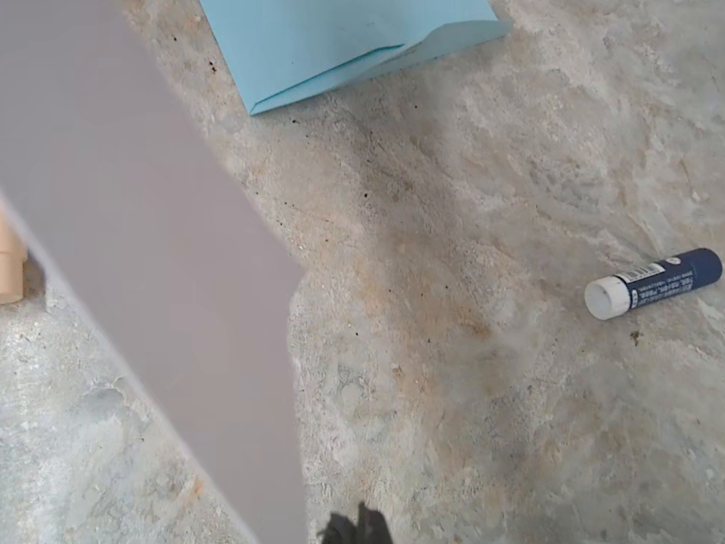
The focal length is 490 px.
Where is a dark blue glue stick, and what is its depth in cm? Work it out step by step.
Position in the image: (657, 280)
Edges: (586, 305), (720, 260)
Apparent span = sqrt((720 - 586)^2 + (305 - 260)^2) = 141 px
Actual span ≈ 10.2 cm
Depth = focal length * actual span / apparent span = 490 * 10.2 / 141 = 35.4 cm
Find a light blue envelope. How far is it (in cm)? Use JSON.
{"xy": [324, 20], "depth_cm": 37.3}
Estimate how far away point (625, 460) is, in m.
0.319
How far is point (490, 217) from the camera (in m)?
0.352
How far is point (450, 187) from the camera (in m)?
0.353
